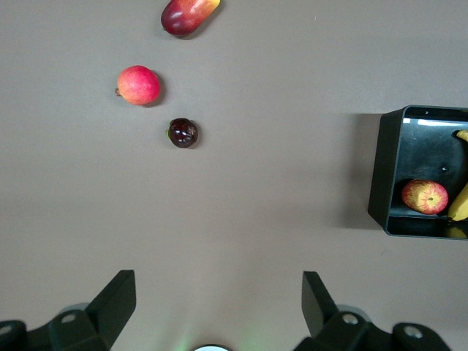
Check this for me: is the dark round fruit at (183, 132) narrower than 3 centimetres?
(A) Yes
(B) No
(B)
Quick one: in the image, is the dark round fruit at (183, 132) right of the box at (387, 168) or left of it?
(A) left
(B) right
(A)
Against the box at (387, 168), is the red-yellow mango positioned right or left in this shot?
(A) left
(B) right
(A)
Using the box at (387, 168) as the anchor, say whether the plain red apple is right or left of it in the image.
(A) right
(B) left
(B)
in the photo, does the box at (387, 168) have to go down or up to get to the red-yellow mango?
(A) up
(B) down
(A)
